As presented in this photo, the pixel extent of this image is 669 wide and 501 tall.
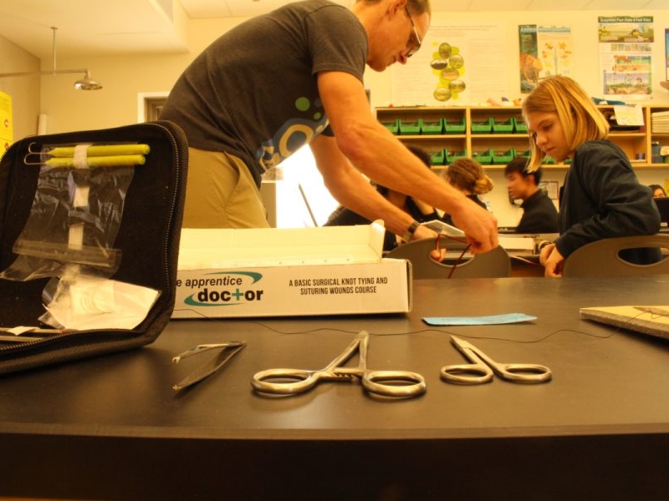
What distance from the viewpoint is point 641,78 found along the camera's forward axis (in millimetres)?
4522

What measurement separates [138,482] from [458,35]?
487 cm

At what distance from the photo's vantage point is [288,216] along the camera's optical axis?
468 centimetres

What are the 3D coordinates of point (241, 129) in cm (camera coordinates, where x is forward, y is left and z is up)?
(111, 20, 25)

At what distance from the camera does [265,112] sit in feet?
3.68

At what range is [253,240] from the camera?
72cm

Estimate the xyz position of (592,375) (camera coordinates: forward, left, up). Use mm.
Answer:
(328, -158, -77)

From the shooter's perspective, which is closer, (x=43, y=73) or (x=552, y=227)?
(x=552, y=227)

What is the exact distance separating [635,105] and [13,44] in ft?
16.7

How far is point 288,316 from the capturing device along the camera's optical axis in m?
0.62

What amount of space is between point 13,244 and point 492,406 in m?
0.45

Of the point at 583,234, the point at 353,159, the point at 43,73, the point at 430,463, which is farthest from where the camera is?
the point at 43,73

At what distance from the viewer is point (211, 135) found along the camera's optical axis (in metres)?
1.06

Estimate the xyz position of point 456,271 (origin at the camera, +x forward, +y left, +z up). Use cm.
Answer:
(146, -33, -6)

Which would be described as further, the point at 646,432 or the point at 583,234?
the point at 583,234

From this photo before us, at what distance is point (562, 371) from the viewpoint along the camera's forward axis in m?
0.34

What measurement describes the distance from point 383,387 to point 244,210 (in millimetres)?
853

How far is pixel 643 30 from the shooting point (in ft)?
15.0

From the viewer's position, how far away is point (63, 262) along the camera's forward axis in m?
0.48

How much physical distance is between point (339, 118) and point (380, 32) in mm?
425

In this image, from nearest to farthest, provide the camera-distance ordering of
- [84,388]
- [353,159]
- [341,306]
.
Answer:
[84,388], [341,306], [353,159]

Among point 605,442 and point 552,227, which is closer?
point 605,442

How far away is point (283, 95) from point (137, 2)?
3167 mm
